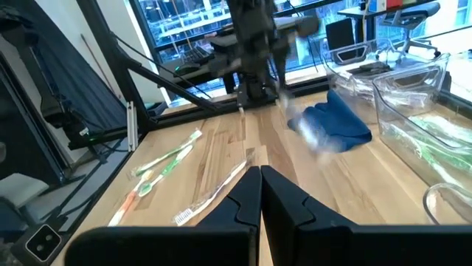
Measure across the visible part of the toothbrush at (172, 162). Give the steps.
True size ≈ 17.0 cm
Opposite edges: (138, 196), (191, 145)
Apparent size = √((191 - 138)² + (196 - 145)²) = 74 px
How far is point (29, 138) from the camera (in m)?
2.229
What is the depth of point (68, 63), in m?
2.675
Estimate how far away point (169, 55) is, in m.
3.574
